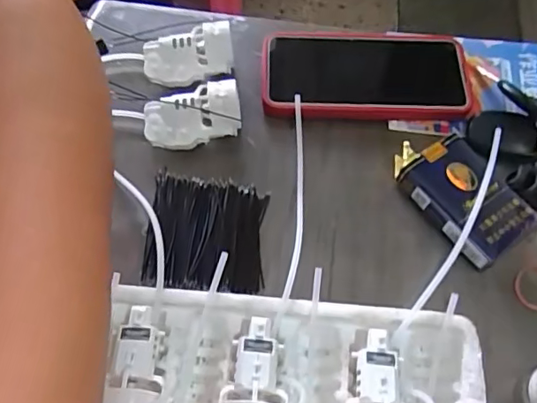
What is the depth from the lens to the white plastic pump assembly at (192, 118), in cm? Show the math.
Edges: (143, 133), (240, 104)
Actual size across the view ~ 7.2 cm
Size in pixels = sqrt((240 - 143)**2 + (133 - 104)**2) = 101 px
Focal length ~ 540 px
Depth = focal length * actual size / size in pixels = 540 * 7.2 / 101 = 38.5 cm
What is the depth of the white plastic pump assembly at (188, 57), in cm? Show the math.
Edges: (143, 71), (232, 44)
Actual size across the view ~ 7.1 cm
Size in pixels = sqrt((232 - 143)**2 + (71 - 44)**2) = 93 px
Depth = focal length * actual size / size in pixels = 540 * 7.1 / 93 = 41.2 cm
